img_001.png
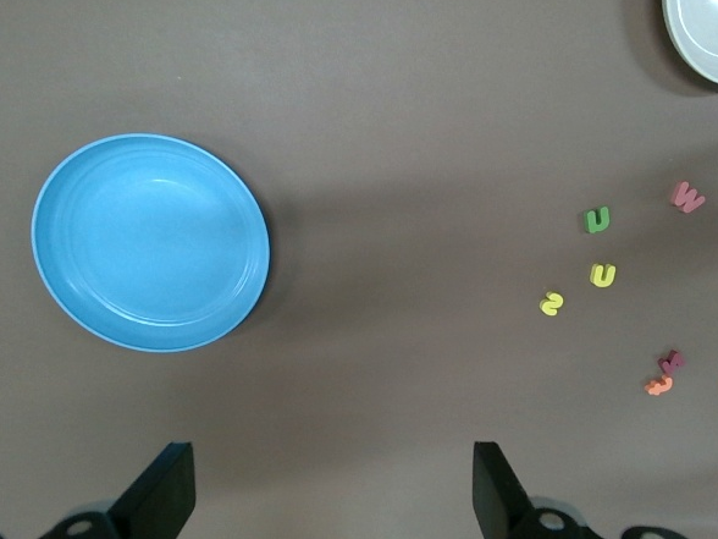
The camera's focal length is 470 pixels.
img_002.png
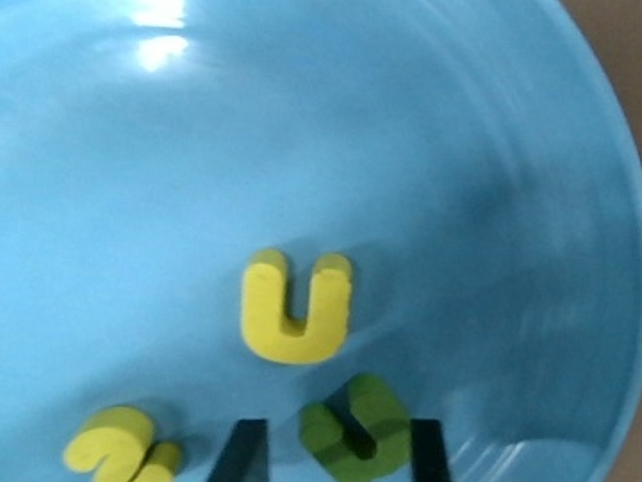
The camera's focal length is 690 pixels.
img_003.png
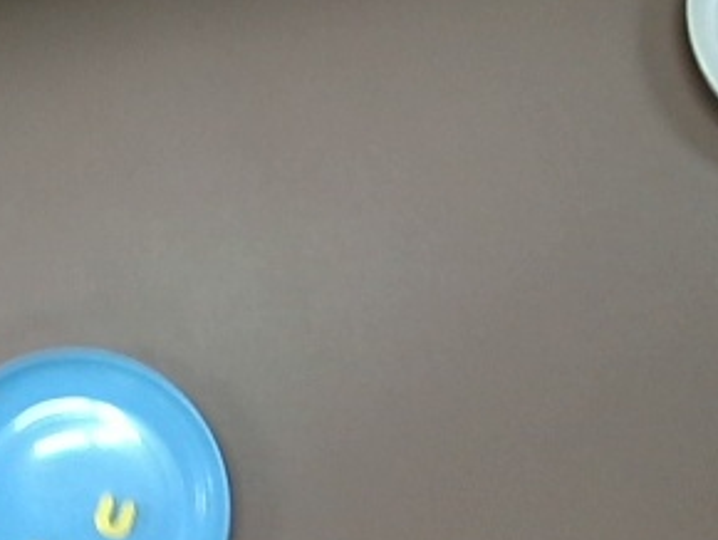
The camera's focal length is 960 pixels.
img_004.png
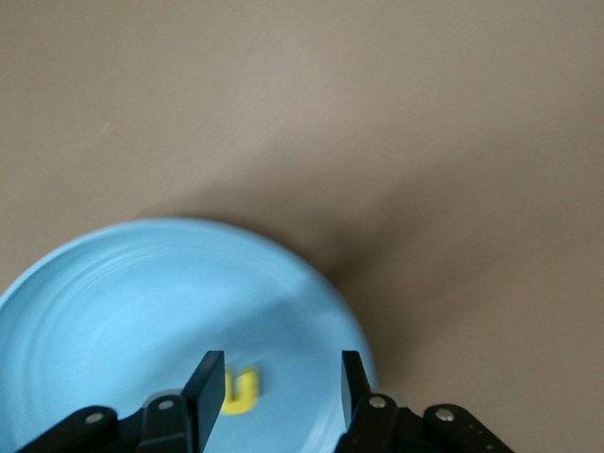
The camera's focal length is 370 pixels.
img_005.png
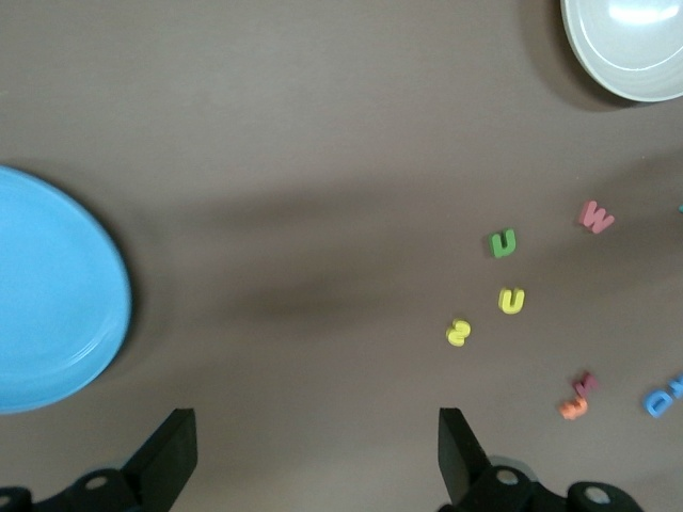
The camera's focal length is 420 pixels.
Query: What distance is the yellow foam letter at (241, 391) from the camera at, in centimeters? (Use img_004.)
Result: 19.9
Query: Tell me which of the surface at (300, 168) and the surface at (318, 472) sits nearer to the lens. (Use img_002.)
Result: surface at (300, 168)
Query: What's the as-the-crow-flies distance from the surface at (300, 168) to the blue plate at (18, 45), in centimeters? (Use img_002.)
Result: 6.1
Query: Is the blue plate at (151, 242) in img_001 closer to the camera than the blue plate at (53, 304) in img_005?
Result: no
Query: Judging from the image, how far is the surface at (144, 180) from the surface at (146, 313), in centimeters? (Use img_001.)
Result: 12.5
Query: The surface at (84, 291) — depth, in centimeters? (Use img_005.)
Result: 33.5
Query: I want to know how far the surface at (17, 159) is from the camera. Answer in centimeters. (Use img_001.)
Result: 40.6
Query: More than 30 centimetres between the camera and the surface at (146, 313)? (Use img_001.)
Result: yes
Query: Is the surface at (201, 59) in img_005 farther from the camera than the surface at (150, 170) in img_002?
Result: yes
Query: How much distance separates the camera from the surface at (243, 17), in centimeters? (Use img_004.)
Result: 17.9
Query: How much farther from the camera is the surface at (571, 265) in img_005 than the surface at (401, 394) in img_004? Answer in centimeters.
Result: 20.7
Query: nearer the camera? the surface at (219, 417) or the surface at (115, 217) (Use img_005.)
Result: surface at (115, 217)
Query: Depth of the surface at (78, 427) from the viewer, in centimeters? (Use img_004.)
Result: 10.1
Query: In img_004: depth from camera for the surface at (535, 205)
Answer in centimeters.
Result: 20.2
